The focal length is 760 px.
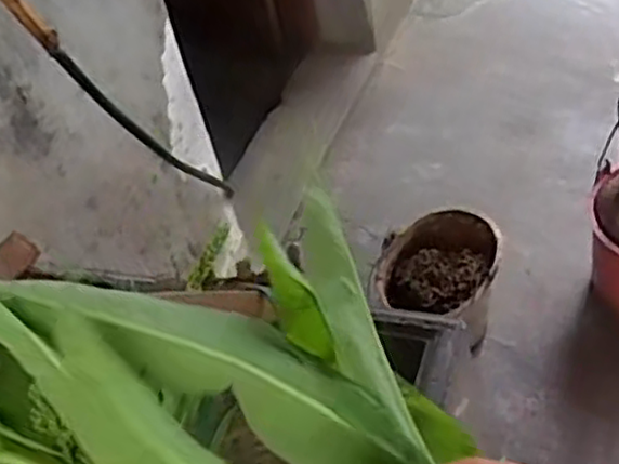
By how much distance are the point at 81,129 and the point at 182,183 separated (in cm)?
26.6

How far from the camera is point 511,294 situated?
1.63 metres

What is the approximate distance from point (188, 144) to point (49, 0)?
1.324 ft

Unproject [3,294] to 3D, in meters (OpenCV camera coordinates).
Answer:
(-0.146, 0.030, 0.401)

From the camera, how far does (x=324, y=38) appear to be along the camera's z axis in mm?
2303

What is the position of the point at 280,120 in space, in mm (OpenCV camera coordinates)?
(-70, -301, 2086)

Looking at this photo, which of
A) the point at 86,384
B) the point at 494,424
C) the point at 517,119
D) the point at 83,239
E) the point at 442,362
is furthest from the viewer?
the point at 517,119

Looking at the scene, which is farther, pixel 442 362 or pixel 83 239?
pixel 83 239

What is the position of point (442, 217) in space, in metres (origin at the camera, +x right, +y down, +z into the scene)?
(0.283, -0.030, 1.592)

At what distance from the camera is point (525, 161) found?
201.7 cm

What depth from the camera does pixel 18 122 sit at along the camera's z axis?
1.01 m

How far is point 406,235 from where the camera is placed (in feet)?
5.17

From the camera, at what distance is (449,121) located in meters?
2.12

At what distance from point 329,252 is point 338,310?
3.3 centimetres

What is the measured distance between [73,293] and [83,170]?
76.3cm

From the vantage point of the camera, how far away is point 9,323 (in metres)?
0.39

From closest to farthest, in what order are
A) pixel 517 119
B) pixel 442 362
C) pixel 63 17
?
pixel 442 362 < pixel 63 17 < pixel 517 119

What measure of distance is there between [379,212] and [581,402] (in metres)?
0.71

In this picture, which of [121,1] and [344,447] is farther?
[121,1]

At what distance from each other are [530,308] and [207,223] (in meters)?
0.71

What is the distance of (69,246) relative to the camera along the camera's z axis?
3.659ft

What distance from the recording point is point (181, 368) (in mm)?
405
